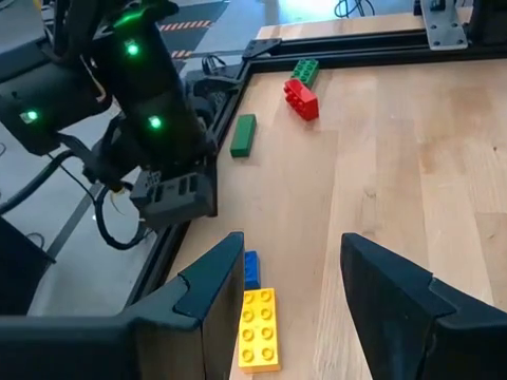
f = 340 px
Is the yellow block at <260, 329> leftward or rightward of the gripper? Left.
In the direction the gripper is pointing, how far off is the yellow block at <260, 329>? Approx. 129mm.
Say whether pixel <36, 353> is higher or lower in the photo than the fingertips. Lower.
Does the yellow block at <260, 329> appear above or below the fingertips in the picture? Below.
